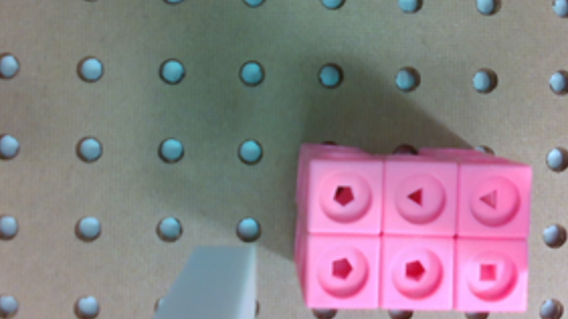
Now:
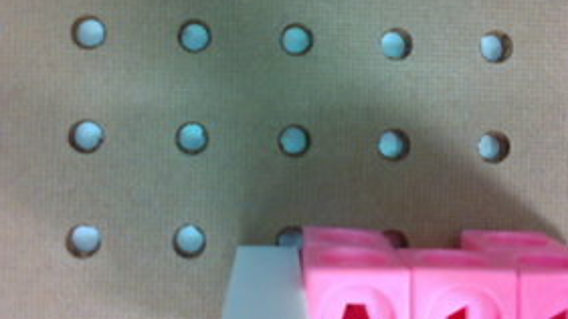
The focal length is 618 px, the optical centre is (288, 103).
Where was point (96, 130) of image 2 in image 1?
[178, 67]
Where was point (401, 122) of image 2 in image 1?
[413, 61]
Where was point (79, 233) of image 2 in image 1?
[167, 144]
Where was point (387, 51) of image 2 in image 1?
[403, 6]
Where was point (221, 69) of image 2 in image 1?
[274, 20]
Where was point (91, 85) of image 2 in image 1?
[176, 32]
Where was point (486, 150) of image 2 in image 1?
[479, 83]
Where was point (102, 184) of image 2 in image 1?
[184, 108]
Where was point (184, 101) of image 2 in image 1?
[246, 45]
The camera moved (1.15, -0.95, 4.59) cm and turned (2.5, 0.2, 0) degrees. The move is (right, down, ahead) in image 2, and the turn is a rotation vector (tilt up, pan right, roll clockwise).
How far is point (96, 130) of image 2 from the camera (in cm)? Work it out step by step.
Match in image 1: (178, 67)
Lens distortion: small
With the camera's turn undone = (178, 67) rotated by (-2.5, -0.2, 0) degrees = (176, 94)
Disparity in x = 176 - 96 = 80 px
Pixels from centre = 176 - 288 = -112 px
Depth = (focal length × move right - pixels from centre × move ahead) / disparity = (618 × 1.15 - (-112) × 4.59) / 80 = (710.7 - (-514.08)) / 80 = 1224.78 / 80 = 15.3 cm
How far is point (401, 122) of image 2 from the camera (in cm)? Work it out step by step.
Match in image 1: (413, 61)
Lens distortion: small
With the camera's turn undone = (413, 61) rotated by (-2.5, -0.2, 0) degrees = (411, 88)
Disparity in y = 88 - 122 = -34 px
Pixels from centre = 88 - 103 = -15 px
Depth = (focal length × move down - pixels from centre × move ahead) / disparity = (618 × (-0.95) - (-15) × 4.59) / (-34) = (-587.1 - (-68.85)) / (-34) = -518.25 / (-34) = 15.2 cm
